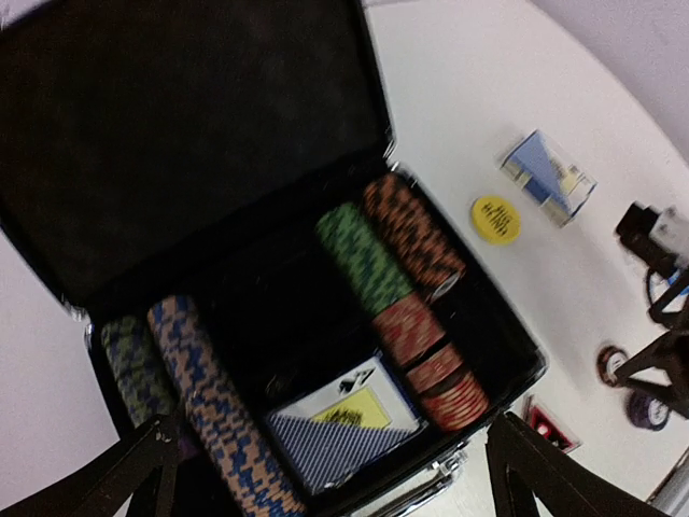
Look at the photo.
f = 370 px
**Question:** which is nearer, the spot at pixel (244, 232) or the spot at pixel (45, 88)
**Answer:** the spot at pixel (45, 88)

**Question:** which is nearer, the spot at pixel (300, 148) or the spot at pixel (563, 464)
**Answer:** the spot at pixel (563, 464)

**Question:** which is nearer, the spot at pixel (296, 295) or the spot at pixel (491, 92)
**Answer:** the spot at pixel (296, 295)

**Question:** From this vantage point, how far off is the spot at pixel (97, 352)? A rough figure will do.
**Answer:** ~233 millimetres

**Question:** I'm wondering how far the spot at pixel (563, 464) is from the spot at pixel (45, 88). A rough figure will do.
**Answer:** ~295 millimetres

